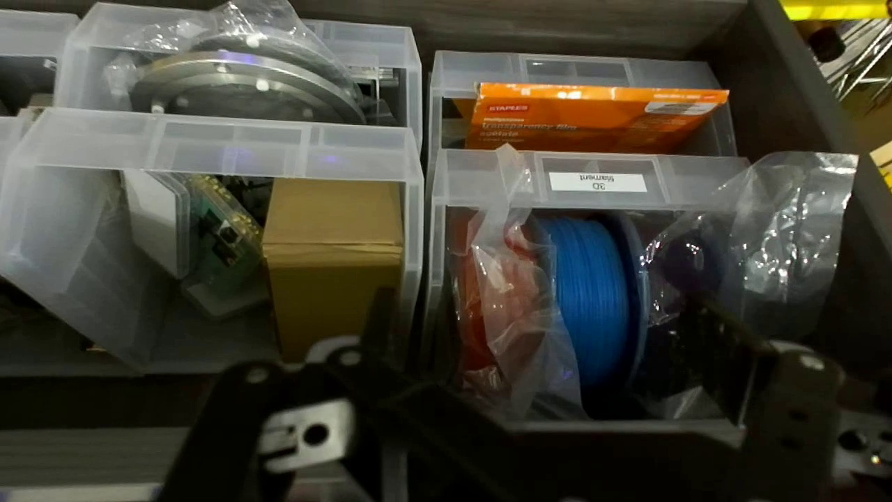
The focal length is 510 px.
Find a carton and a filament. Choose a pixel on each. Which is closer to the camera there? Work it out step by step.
Carton: pixel (335, 236), depth ≈ 36.5 cm
Filament: pixel (591, 300), depth ≈ 42.0 cm
Comparison: 36.5 < 42.0
Closer: carton
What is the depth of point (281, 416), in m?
0.103
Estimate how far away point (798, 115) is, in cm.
40.8
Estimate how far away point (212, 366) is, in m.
0.540
